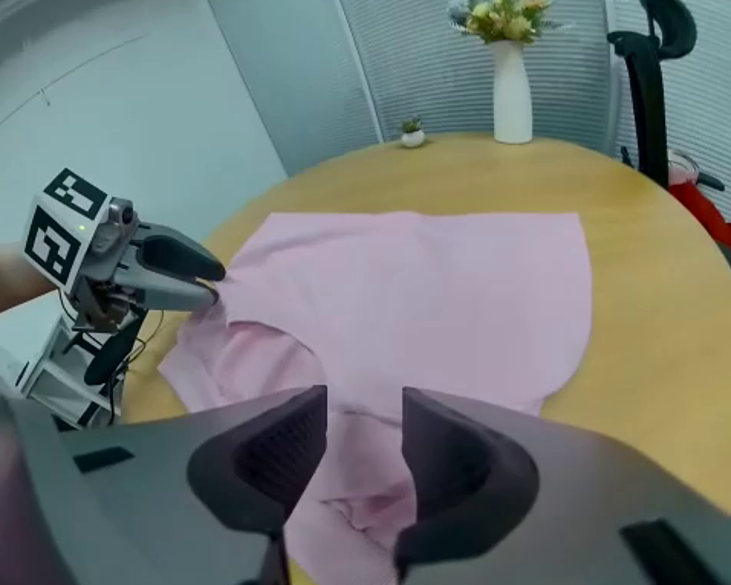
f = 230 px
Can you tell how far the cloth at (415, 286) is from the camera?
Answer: Around 199 mm.
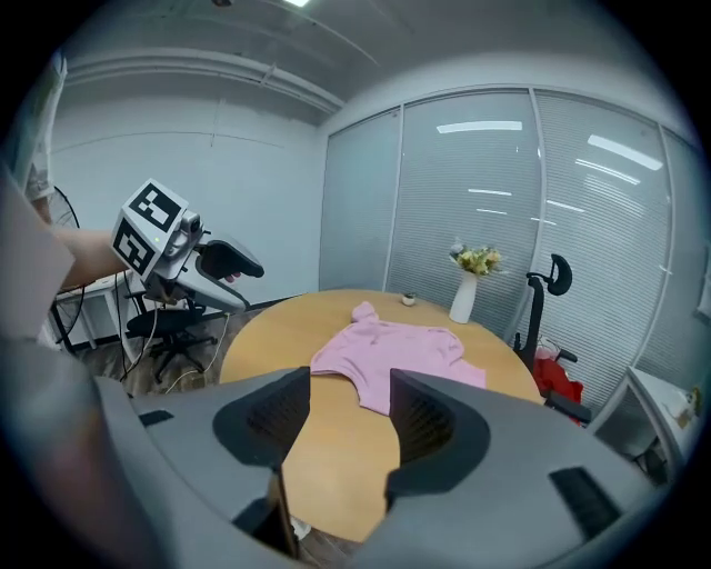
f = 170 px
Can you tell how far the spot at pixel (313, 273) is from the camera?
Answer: Around 2232 mm.
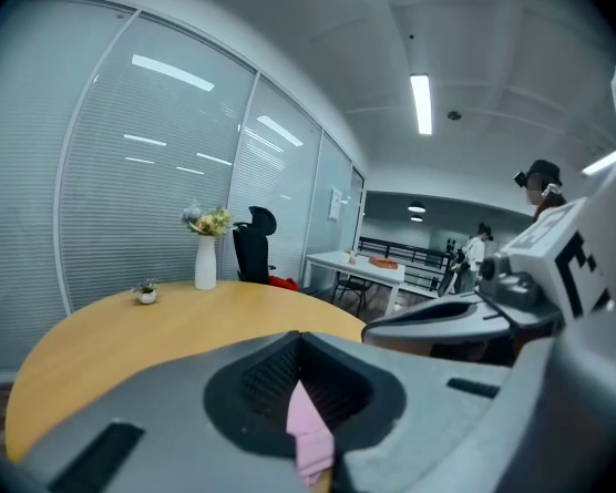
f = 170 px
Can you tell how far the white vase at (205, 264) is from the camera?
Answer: Around 617 mm.
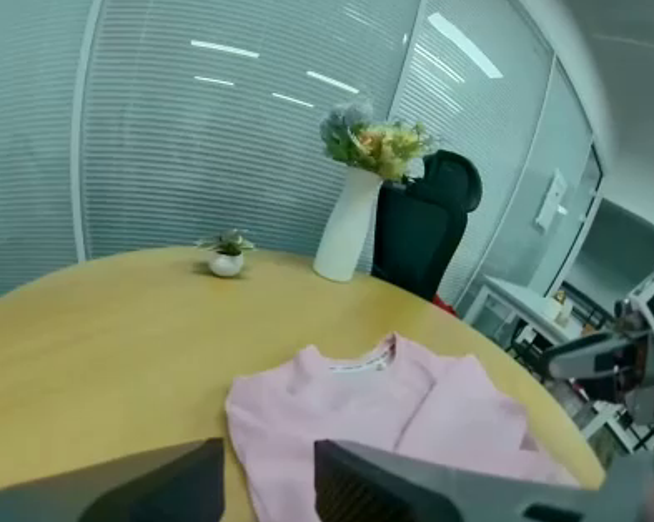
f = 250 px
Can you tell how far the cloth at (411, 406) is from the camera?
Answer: Around 252 mm.
